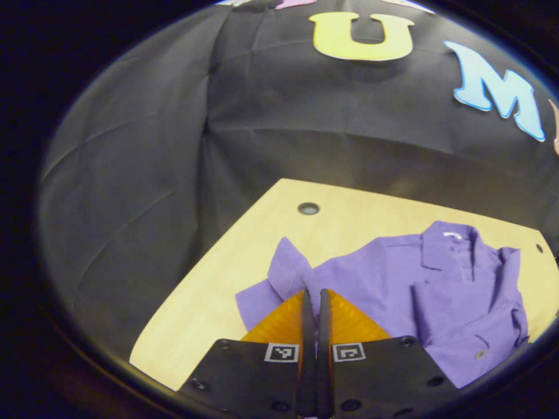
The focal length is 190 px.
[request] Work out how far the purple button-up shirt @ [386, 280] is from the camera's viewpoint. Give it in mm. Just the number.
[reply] 240
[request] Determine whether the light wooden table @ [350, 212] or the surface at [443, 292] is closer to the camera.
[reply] surface at [443, 292]
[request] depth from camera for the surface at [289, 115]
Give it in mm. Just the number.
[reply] 544
